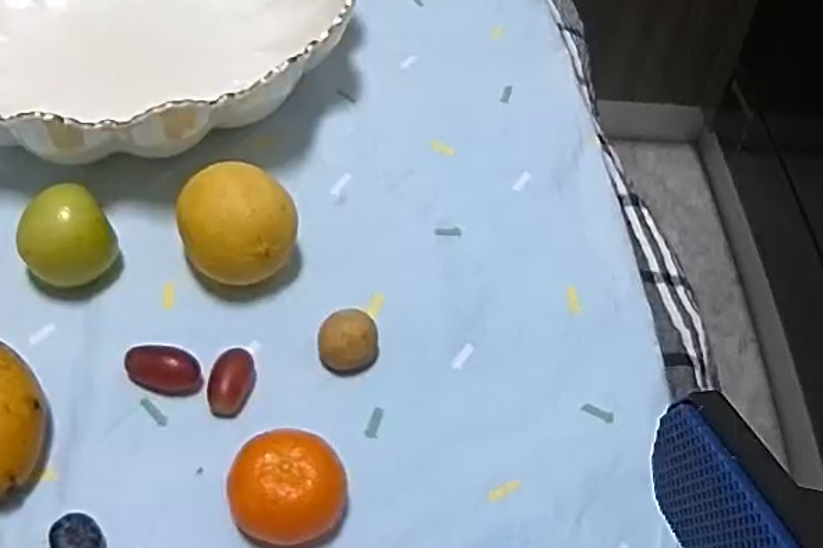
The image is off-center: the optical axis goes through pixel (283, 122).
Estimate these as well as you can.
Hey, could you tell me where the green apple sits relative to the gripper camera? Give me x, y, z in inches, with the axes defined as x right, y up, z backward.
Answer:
(-4.2, -1.5, -15.0)
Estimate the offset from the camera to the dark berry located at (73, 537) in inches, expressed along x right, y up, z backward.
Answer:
(-3.4, -5.9, -11.8)
